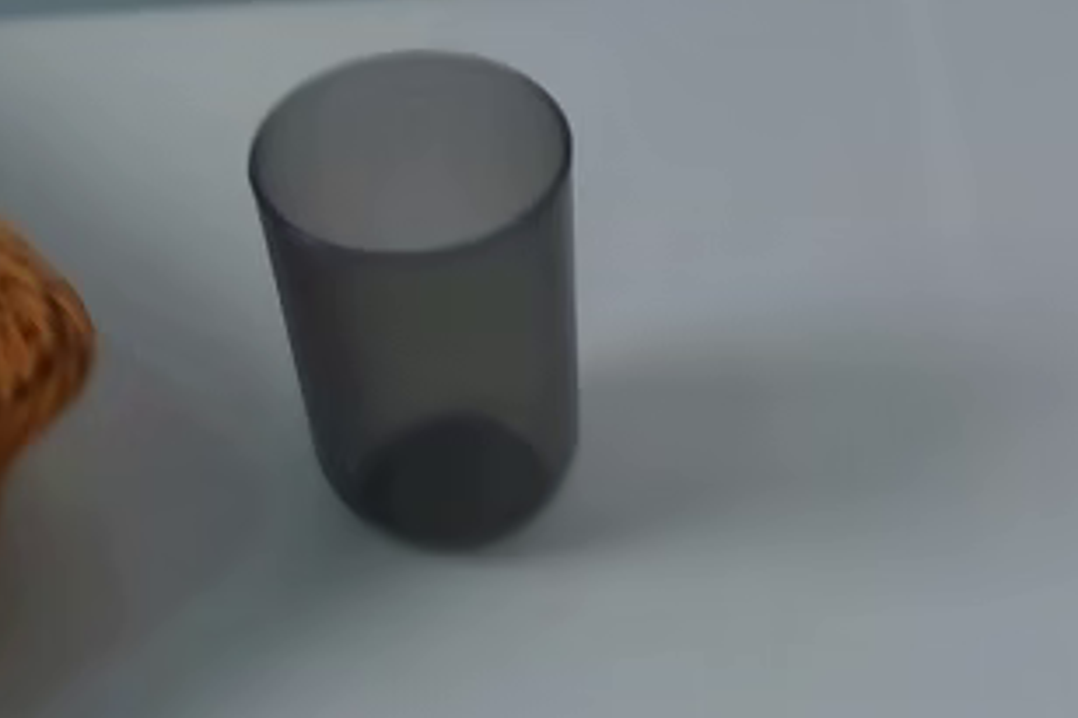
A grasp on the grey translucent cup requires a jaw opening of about 6.4 cm.
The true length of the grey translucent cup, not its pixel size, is 11.3 cm.
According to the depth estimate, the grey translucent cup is 49.7 cm from the camera.
